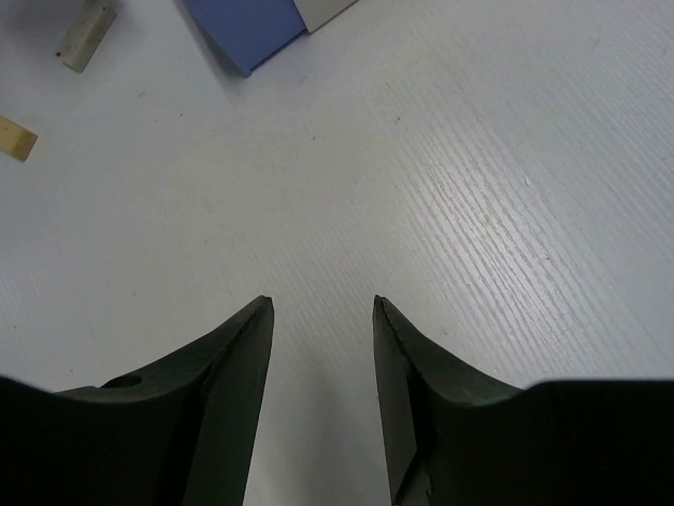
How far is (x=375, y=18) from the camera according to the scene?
0.887 ft

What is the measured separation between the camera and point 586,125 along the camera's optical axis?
0.23 metres

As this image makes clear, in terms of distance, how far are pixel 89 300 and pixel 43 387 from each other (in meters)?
0.07

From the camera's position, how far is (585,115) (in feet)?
0.76

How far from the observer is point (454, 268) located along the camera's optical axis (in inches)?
9.29

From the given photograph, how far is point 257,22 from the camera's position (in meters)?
0.25

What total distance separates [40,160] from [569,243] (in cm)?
37.1

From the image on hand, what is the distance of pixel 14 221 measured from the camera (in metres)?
0.32

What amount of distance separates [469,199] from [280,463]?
0.617 ft

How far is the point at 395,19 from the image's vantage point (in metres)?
0.27

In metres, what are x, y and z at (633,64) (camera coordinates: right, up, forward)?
(0.163, 0.103, 0.229)

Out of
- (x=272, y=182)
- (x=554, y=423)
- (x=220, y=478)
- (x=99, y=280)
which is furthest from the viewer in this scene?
(x=99, y=280)

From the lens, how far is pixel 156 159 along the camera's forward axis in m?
0.29

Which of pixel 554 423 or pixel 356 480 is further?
pixel 356 480

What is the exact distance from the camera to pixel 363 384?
0.782 feet

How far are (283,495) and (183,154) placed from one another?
227 mm

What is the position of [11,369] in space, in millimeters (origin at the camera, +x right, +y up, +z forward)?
(-234, -84, 299)

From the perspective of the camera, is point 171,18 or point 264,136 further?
point 171,18

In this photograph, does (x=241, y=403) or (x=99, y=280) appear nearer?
(x=241, y=403)

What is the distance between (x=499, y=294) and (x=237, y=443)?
0.17 meters

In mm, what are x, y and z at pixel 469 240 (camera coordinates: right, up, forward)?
(74, 7, 236)

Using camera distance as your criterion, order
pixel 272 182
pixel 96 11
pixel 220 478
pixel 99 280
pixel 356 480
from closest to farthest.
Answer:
pixel 220 478
pixel 356 480
pixel 272 182
pixel 99 280
pixel 96 11

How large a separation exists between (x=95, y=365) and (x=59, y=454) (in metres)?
0.28
